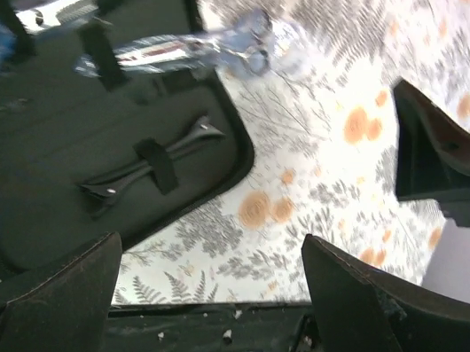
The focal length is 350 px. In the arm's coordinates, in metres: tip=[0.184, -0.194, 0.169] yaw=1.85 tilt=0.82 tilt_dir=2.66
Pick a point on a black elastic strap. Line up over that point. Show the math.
Black elastic strap: at (147, 149)
Going straight down, the gripper lands at: (101, 176)
Offset right in the image ≈ 0.036 m
Offset up in the image ≈ 0.017 m
Image right, in the arm's axes = (cos(yaw), sin(yaw)) = (cos(1.85), sin(1.85)) = (-0.276, 0.961)
Image up, in the arm's axes = (-sin(yaw), cos(yaw)) = (-0.961, -0.276)
Move = offset right × image right + offset up × image up = 0.036 × (-0.276, 0.961) + 0.017 × (-0.961, -0.276) = (-0.026, 0.030) m
Target = tip + move = (0.184, -0.194) + (-0.026, 0.030) = (0.158, -0.164) m
Distance to move = √((-0.026)² + 0.030²) = 0.040 m
Lined up before moving (within 0.02 m)? 0.040 ≥ 0.02, so no
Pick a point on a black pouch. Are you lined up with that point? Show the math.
Black pouch: at (43, 130)
Going straight down, the gripper lands at: (101, 176)
Offset right in the image ≈ -0.033 m
Offset up in the image ≈ 0.034 m
Image right, in the arm's axes = (cos(yaw), sin(yaw)) = (cos(1.85), sin(1.85)) = (-0.276, 0.961)
Image up, in the arm's axes = (-sin(yaw), cos(yaw)) = (-0.961, -0.276)
Move = offset right × image right + offset up × image up = -0.033 × (-0.276, 0.961) + 0.034 × (-0.961, -0.276) = (-0.024, -0.041) m
Target = tip + move = (0.184, -0.194) + (-0.024, -0.041) = (0.160, -0.235) m
Distance to move = √((-0.024)² + (-0.041)²) = 0.048 m
Lined up (within 0.02 m)? 0.048 ≥ 0.02, so no
